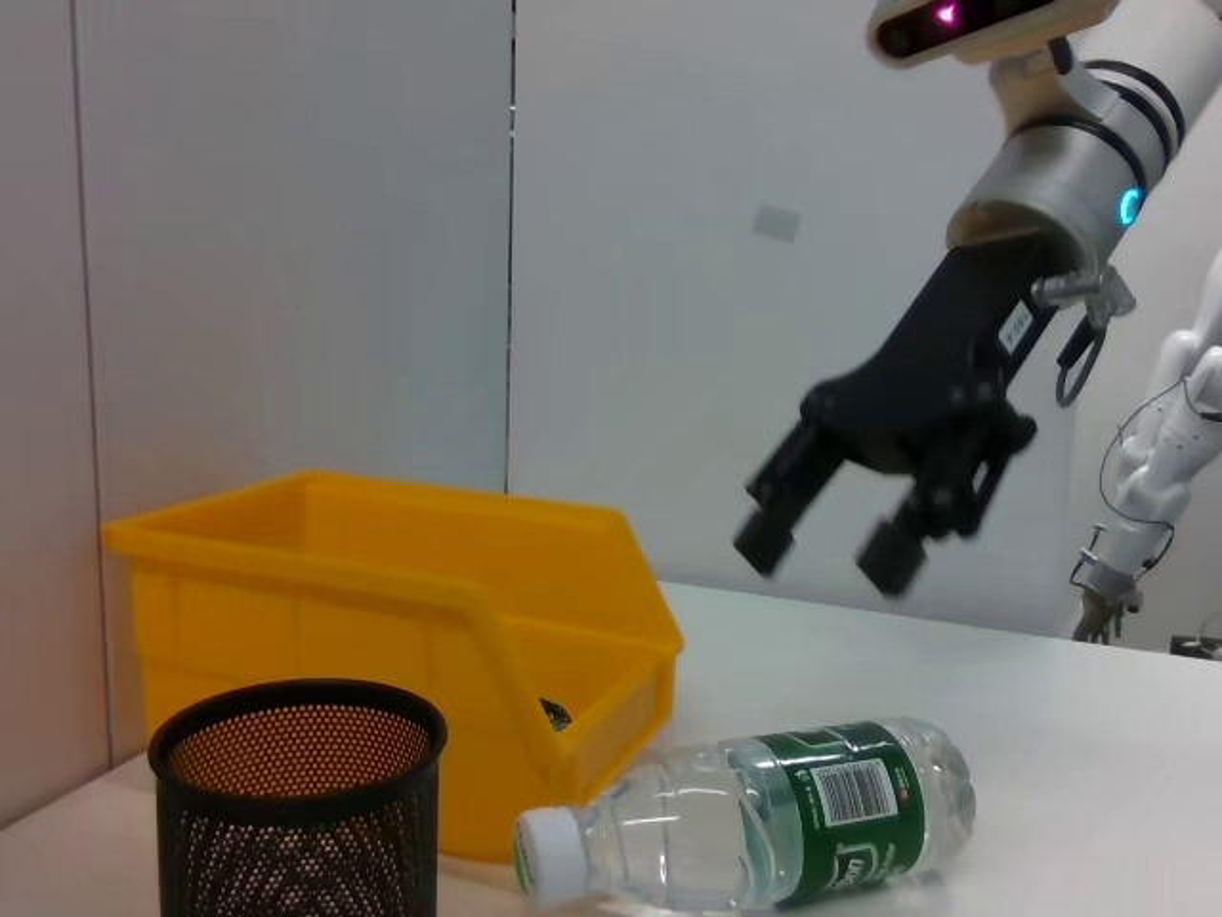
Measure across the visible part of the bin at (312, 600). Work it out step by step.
Actual size ~ 23.9 cm
Edge pixels: (136, 626), (671, 703)
Size in pixels = sqrt((671 - 136)**2 + (703 - 626)**2) = 541 px
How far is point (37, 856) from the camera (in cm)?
45.7
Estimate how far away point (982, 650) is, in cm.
72.6
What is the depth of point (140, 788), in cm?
51.4
